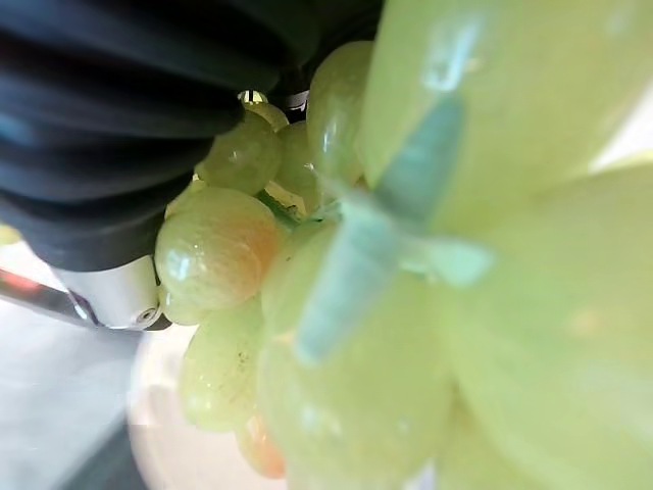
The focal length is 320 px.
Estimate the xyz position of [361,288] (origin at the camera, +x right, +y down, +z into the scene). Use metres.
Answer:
(0.010, 0.005, 0.061)

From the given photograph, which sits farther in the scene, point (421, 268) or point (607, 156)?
point (607, 156)

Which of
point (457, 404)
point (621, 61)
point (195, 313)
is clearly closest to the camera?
point (621, 61)

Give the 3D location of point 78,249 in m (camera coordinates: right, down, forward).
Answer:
(-0.056, -0.003, 0.077)

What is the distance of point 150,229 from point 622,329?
93 millimetres

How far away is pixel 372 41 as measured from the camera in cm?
8.4

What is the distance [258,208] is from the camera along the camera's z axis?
0.089m

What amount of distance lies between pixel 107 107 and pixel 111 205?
0.022 m

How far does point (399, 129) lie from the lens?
0.212 ft

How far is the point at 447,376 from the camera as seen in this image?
63 mm

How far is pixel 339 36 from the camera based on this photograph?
8.4 cm

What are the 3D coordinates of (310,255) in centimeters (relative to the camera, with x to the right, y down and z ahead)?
(0.0, -0.1, 7.1)

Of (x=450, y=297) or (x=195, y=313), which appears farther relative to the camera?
(x=195, y=313)

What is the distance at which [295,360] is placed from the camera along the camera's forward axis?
2.63 inches

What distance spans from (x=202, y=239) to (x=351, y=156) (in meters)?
0.045

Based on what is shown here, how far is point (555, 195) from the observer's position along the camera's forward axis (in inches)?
2.38

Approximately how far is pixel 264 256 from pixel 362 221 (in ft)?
0.103

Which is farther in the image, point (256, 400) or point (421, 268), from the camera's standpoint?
point (256, 400)

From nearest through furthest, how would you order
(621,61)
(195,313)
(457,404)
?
(621,61) → (457,404) → (195,313)

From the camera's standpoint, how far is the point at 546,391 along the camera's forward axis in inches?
2.09

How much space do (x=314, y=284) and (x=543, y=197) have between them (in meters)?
0.047

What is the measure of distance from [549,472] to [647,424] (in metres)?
0.020

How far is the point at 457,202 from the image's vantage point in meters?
0.065
